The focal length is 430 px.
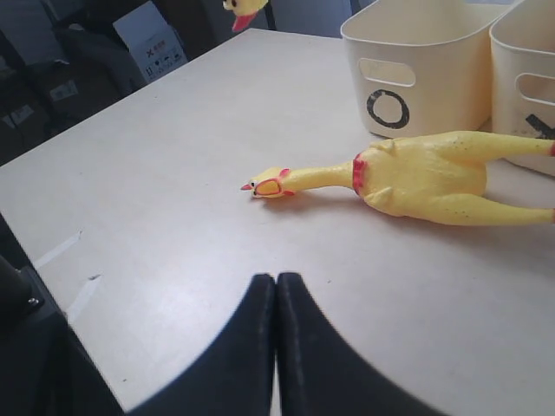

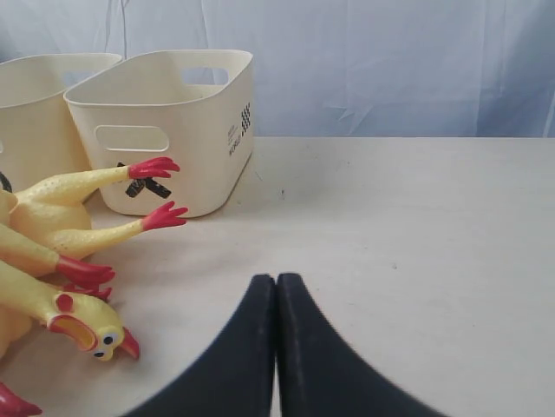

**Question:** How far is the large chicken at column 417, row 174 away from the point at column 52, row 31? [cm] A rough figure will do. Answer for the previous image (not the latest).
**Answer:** 233 cm

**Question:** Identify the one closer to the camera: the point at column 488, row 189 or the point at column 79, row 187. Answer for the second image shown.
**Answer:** the point at column 79, row 187

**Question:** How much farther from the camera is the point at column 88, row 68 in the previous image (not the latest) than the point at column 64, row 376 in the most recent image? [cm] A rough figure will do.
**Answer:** 172 cm

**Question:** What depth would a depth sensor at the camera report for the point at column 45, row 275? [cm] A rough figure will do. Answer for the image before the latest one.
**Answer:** 56 cm

